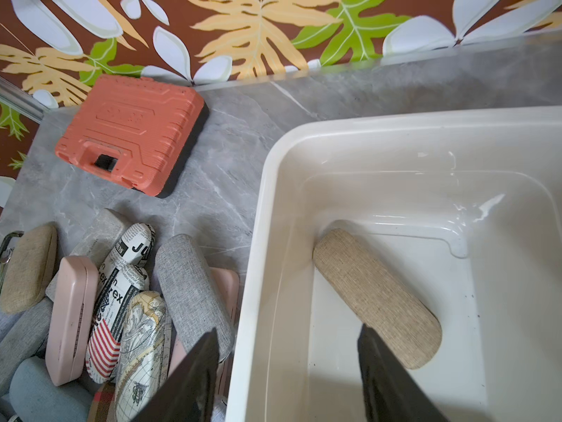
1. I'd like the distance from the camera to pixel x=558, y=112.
146 mm
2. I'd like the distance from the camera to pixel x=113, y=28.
424 mm
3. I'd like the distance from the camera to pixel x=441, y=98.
356 mm
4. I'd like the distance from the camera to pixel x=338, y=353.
283 mm
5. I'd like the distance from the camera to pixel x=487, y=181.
202 mm
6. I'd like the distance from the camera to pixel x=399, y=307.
251 mm
